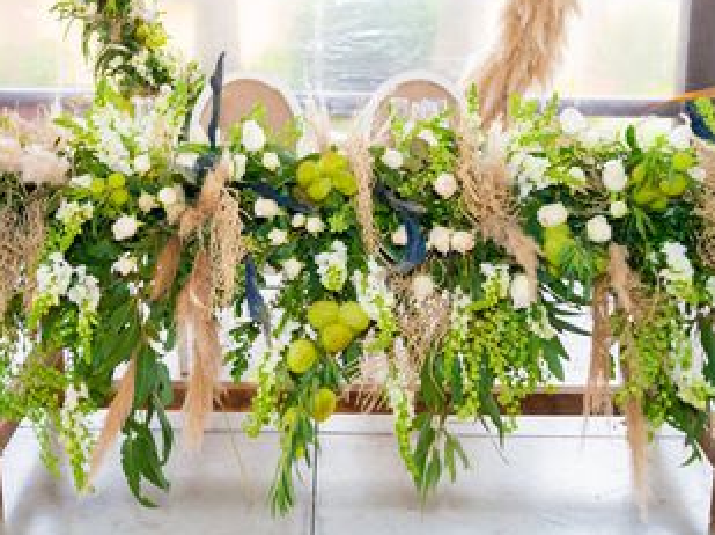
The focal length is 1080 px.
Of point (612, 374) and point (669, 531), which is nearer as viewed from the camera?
point (612, 374)

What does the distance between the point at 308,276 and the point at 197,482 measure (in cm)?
110

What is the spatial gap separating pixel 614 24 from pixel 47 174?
4.41m

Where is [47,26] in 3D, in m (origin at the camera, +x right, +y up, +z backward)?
(-1.66, 1.29, -5.64)

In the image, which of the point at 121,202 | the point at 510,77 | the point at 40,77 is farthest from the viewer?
the point at 40,77

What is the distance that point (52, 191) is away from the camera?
186 cm

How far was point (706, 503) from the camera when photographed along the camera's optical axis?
271 cm

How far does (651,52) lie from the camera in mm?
5690

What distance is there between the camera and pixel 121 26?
396 centimetres

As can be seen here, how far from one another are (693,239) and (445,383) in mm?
483

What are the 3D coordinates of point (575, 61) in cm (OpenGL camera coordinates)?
(115, 110, -571)

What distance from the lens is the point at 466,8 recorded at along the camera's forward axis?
566 cm

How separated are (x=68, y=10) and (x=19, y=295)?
7.98 feet

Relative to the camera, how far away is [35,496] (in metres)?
2.65

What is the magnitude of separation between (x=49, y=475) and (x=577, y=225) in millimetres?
1585

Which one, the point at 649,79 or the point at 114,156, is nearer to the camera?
the point at 114,156

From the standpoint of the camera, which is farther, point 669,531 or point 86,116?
point 669,531

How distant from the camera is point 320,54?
571 centimetres

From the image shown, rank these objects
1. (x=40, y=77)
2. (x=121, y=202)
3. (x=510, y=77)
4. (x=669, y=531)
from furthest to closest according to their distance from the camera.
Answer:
1. (x=40, y=77)
2. (x=510, y=77)
3. (x=669, y=531)
4. (x=121, y=202)

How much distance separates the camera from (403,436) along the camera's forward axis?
1.79 m

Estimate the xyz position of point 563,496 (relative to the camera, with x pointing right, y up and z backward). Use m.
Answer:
(0.51, -0.56, -2.73)

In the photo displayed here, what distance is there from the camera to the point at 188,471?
278cm

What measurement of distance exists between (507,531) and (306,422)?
0.96m
